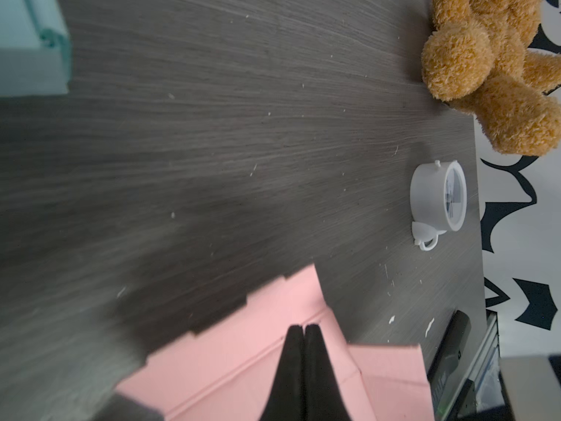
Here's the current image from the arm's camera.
[request] distance from camera to the white alarm clock at pixel (438, 196)? (in cm) Just the number.
[reply] 28.6
[request] How far off is the spot at (320, 41) from whoever took this picture? (in cm) Just the number.
[reply] 21.1
[request] Depth order question: does the spot at (414, 204) come after the spot at (143, 169) going away from the camera?
[reply] Yes.
[request] i need the depth for the spot at (195, 392)
(in cm) Just the number.
[reply] 14.2
[request] At what distance from the camera does the spot at (95, 207) appear? (in cm) Just the number.
[reply] 12.7
[request] The spot at (234, 203) or the spot at (495, 218), farther from camera?
[reply] spot at (495, 218)
